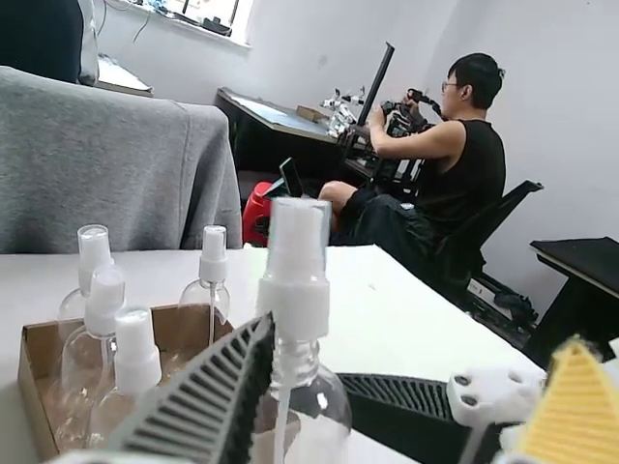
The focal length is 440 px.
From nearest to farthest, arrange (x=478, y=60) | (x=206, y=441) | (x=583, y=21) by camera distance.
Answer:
1. (x=206, y=441)
2. (x=478, y=60)
3. (x=583, y=21)

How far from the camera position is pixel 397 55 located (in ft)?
9.069

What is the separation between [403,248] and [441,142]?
1.249 feet

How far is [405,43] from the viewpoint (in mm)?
2760

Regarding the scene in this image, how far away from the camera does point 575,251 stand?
1.707 meters

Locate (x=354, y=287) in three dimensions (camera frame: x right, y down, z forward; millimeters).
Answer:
(66, 82, 653)

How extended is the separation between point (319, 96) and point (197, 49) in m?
0.768

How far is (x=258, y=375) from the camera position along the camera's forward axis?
0.331ft

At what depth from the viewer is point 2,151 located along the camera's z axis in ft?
1.409

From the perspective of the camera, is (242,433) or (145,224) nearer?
(242,433)

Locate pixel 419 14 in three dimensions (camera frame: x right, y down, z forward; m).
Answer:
(0.676, -1.361, 2.731)

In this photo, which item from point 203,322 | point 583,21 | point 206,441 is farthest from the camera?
point 583,21

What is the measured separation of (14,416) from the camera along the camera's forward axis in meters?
0.315

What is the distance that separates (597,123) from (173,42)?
2.110m

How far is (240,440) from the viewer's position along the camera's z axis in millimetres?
85

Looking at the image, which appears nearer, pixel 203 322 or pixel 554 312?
pixel 203 322

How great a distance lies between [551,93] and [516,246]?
0.838 meters

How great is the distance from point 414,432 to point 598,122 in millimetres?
2487

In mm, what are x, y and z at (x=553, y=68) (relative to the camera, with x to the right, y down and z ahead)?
(1285, -874, 2313)

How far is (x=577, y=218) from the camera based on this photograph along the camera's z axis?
2.215m

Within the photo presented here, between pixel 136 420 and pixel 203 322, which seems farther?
pixel 203 322

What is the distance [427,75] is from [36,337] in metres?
3.004

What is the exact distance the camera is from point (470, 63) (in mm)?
1507
